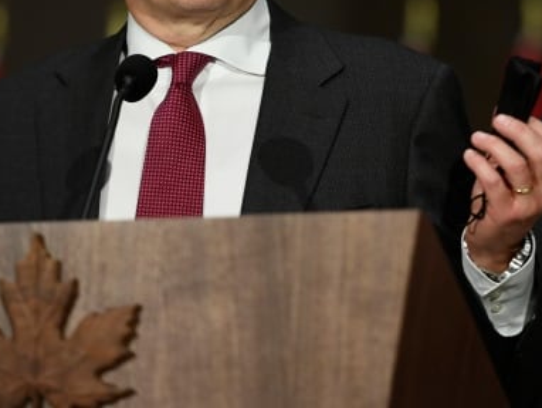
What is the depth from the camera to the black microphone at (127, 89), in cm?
402.3
